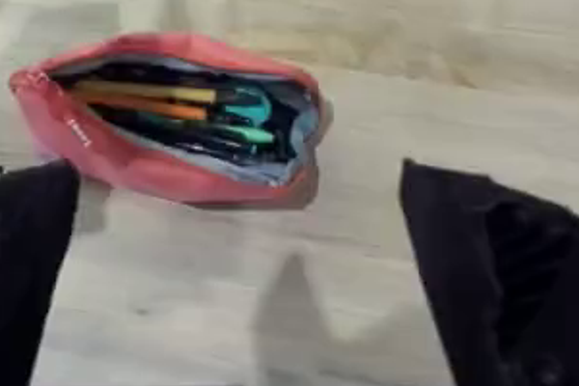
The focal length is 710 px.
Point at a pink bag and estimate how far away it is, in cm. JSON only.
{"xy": [116, 155], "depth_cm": 47.0}
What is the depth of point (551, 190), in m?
0.51
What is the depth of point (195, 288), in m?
0.52
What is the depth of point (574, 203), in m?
0.50
